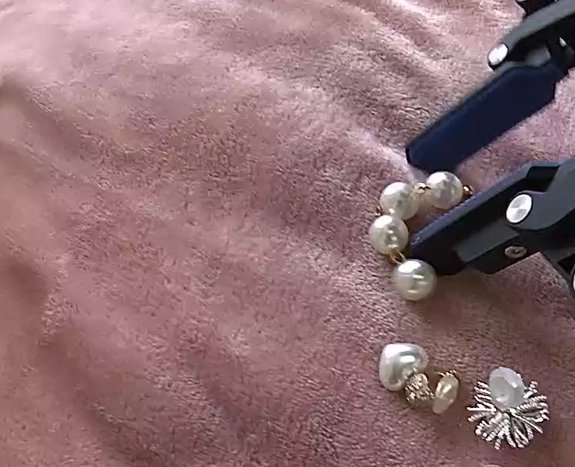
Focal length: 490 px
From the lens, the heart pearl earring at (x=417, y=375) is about 115 mm away.
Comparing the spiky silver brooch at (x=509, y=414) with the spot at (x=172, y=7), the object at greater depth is the spot at (x=172, y=7).
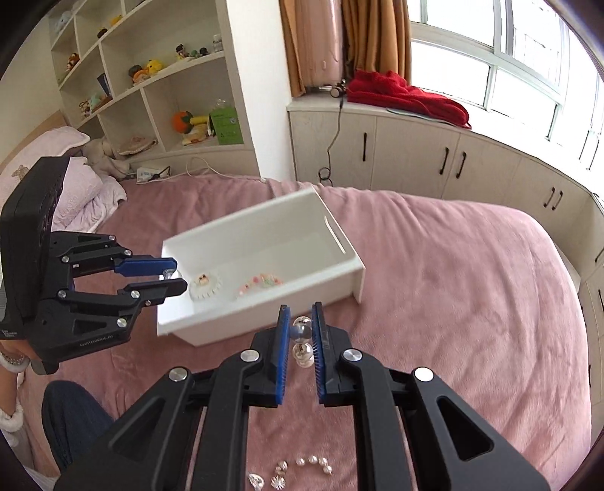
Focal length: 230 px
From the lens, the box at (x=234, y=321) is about 298 mm away.
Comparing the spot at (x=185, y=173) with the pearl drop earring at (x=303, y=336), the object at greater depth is the spot at (x=185, y=173).
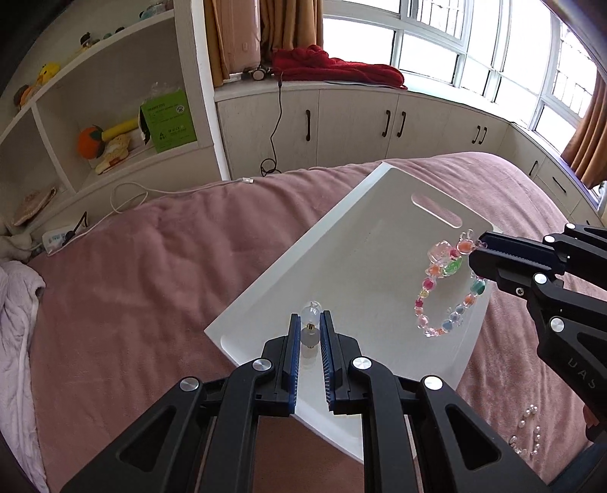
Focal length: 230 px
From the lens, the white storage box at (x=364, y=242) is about 324 mm away.
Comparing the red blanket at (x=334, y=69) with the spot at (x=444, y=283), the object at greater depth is the red blanket at (x=334, y=69).
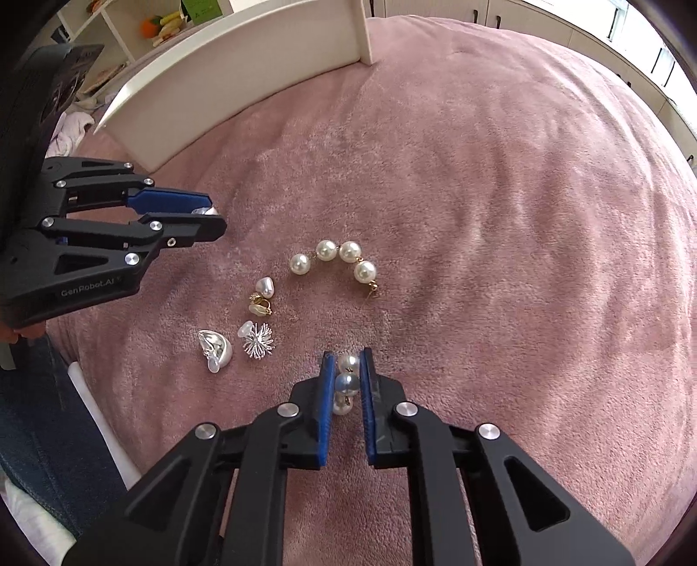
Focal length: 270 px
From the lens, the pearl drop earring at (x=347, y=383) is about 115 mm away.
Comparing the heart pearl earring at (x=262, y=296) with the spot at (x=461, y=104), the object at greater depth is the spot at (x=461, y=104).
